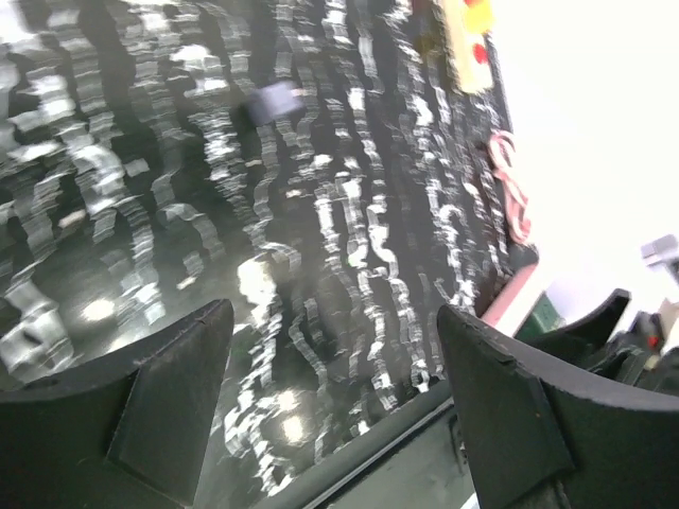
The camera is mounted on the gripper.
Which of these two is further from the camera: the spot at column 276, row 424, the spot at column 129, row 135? The spot at column 276, row 424
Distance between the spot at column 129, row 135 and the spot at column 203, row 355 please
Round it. 26 centimetres
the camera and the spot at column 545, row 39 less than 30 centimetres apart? No
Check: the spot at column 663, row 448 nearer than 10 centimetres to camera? Yes
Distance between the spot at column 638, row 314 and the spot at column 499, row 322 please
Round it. 26 centimetres
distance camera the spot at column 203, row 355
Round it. 11 centimetres
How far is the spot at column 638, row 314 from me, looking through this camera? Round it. 31 centimetres
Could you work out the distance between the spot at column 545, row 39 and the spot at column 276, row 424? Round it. 75 centimetres
